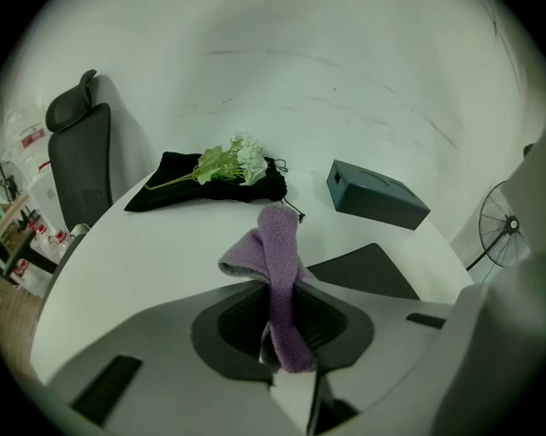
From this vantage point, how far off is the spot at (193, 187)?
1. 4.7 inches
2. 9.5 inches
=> 2.
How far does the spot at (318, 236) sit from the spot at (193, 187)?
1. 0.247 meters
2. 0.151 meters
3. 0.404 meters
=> 1.
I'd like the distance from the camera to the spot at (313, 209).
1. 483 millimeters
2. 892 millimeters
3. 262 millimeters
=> 3.
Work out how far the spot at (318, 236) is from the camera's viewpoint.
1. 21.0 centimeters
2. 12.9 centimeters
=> 1.
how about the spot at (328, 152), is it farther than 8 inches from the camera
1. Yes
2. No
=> 1.
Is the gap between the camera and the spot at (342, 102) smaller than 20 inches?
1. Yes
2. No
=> 1.
